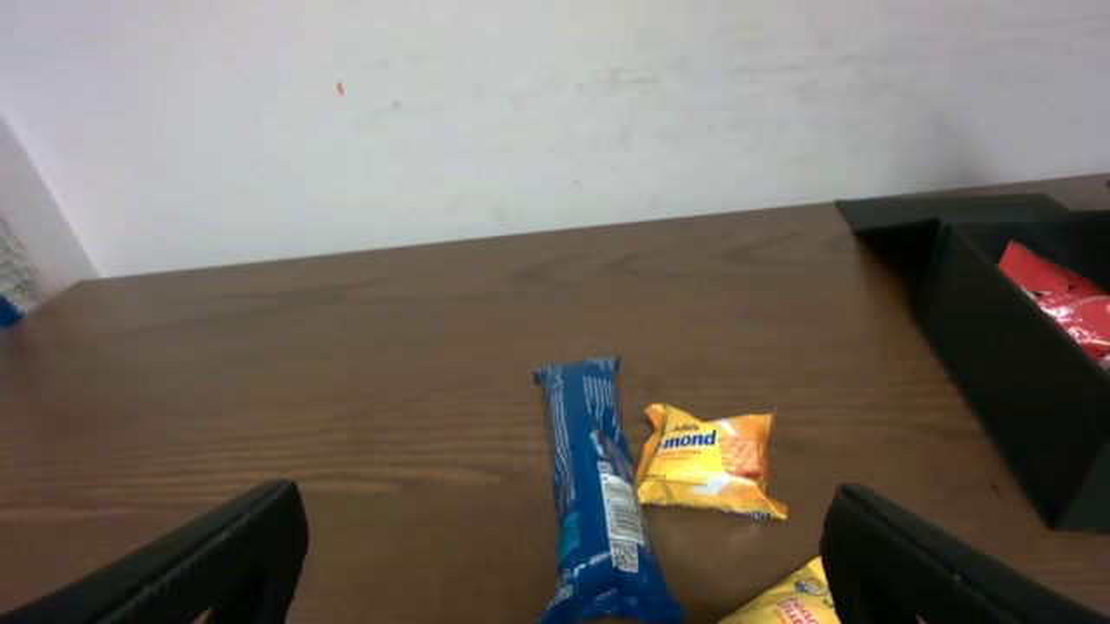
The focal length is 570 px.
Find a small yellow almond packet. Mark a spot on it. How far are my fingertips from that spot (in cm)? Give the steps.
Where the fingertips would meet: pixel (553, 512), depth ~ 9.5 cm
Small yellow almond packet: pixel (703, 461), depth ~ 27.8 cm
Ahead = object depth - fingertip depth = 27.8 - 9.5 = 18.3 cm
Right of the fingertips ~ 7.2 cm
Down from the fingertips ~ 4.0 cm
Distance = sqrt(ahead**2 + right**2 + down**2) = sqrt(18.3**2 + 7.2**2 + 4.0**2) = 20.1 cm
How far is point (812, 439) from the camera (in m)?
0.32
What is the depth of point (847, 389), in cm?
35.2
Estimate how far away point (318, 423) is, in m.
0.38
